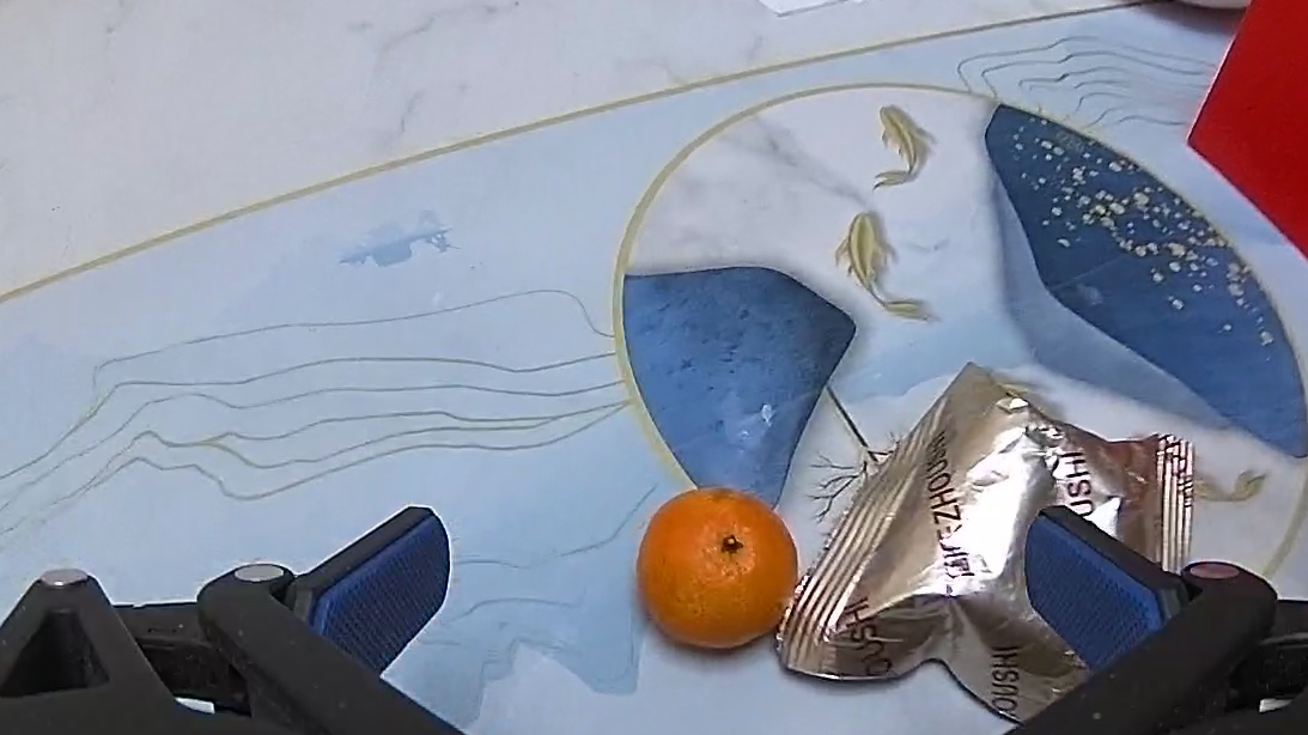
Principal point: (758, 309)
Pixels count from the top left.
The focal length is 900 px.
**Question:** I need the 3D location of the packet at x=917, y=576 in the camera's coordinate frame (x forward, y right, z down). What is it in centimeters?
**Answer:** (19.6, 4.1, 6.3)

